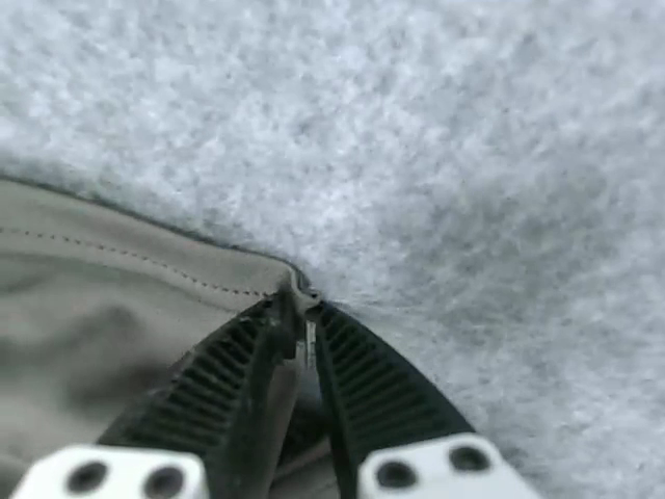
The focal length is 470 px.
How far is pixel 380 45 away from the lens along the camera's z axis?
0.280 feet

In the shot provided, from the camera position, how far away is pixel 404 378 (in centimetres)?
9.7

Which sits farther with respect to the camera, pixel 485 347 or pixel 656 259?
pixel 485 347

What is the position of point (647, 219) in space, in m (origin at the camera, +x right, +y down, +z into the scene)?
(0.067, -0.005, 0.099)

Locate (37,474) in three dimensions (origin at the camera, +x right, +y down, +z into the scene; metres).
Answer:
(-0.045, 0.036, 0.073)

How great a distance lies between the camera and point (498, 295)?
115mm

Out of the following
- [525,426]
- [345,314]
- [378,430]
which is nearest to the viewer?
[378,430]

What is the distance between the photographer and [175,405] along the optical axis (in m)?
0.090

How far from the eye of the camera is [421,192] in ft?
0.333

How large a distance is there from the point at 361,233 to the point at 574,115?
4.8 cm

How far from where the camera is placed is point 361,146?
0.097 meters

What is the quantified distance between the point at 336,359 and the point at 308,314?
0.059 ft

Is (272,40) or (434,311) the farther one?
(434,311)

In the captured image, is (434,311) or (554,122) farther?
(434,311)

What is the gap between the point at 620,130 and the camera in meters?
0.089

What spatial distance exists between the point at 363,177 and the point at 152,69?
0.155 feet

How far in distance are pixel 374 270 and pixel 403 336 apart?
0.90 inches

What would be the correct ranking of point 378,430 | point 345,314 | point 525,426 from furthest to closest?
1. point 525,426
2. point 345,314
3. point 378,430

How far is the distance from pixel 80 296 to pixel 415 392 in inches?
3.49

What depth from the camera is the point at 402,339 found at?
12.7 centimetres

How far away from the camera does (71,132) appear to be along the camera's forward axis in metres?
0.103

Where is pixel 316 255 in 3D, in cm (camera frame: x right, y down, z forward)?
(-0.3, 0.3, 11.4)

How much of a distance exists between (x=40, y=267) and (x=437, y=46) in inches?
4.25
